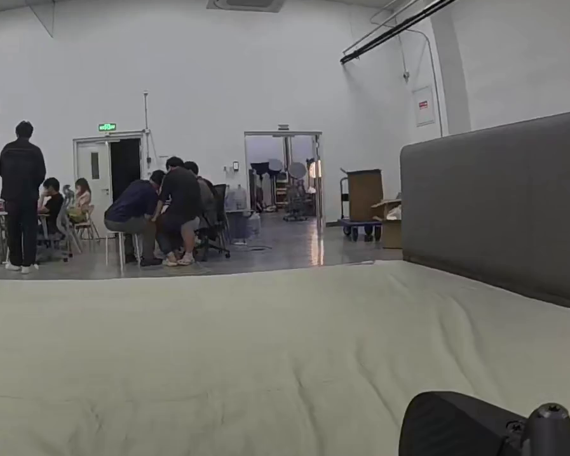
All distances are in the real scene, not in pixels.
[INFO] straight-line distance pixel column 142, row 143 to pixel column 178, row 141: 2.4 ft
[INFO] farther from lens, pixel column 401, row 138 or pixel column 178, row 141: pixel column 401, row 138
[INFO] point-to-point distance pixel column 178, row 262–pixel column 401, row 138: 21.1 ft
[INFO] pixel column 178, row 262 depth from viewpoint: 13.1 ft
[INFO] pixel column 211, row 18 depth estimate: 22.4 ft
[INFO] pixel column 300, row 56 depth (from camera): 24.6 ft
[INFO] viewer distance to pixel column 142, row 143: 21.6 ft
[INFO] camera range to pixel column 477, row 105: 23.7 ft
